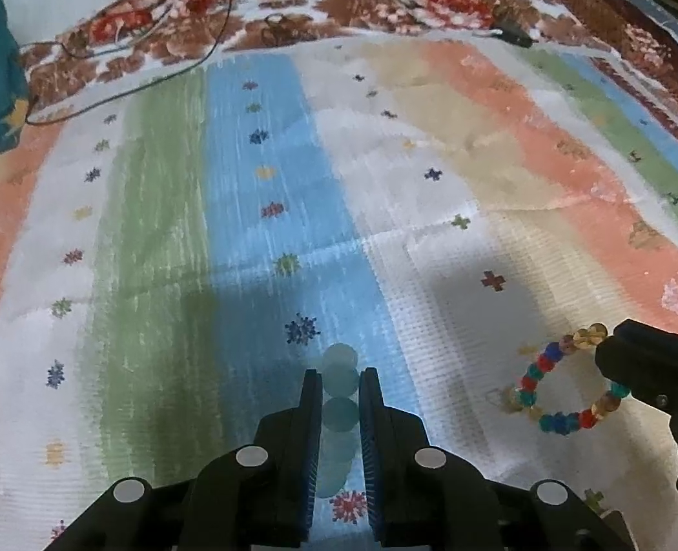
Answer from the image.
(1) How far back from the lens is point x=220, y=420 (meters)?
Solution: Around 0.223 m
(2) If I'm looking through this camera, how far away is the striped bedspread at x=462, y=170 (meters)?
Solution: Around 0.354 m
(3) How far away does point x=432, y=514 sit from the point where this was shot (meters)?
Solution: Around 0.064 m
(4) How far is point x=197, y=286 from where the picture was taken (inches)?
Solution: Around 11.1 in
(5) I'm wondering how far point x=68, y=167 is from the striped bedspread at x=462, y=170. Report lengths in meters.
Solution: Around 0.434 m
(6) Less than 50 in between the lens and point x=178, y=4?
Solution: Yes
